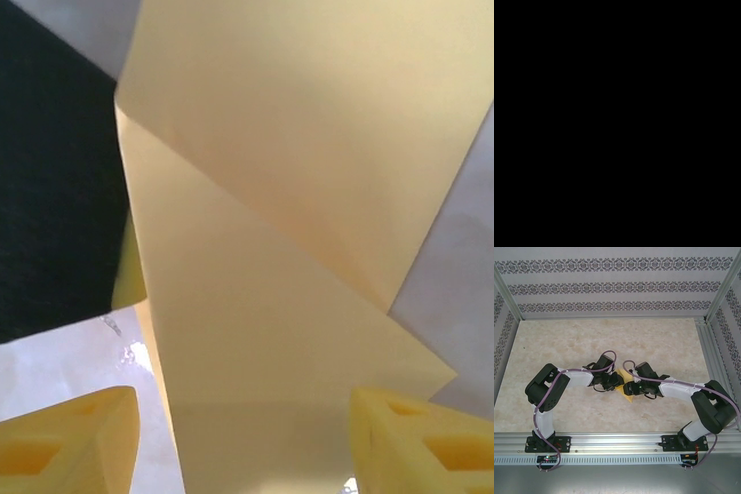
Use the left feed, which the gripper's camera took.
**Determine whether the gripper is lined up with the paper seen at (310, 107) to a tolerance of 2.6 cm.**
no

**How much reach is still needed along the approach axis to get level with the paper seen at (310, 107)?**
I'd say 4.8 cm.

